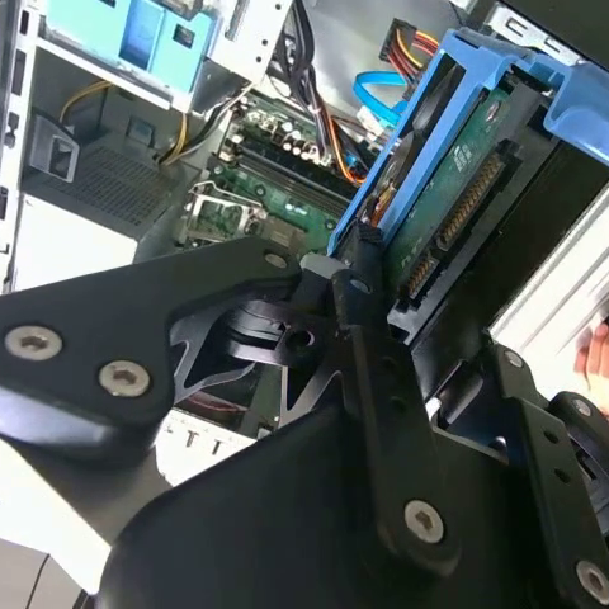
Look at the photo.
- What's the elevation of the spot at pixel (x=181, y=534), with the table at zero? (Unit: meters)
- 0.446 m
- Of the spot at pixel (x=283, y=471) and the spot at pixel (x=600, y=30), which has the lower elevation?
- the spot at pixel (x=600, y=30)
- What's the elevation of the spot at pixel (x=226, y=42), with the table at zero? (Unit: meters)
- 0.161 m
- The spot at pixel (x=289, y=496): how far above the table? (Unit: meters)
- 0.436 m
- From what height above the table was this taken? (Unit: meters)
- 0.478 m
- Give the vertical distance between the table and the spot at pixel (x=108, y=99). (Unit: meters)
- 0.000 m
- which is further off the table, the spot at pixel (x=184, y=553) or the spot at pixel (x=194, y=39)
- the spot at pixel (x=184, y=553)
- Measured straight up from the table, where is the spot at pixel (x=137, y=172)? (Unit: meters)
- 0.060 m
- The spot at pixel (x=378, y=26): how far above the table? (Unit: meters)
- 0.000 m
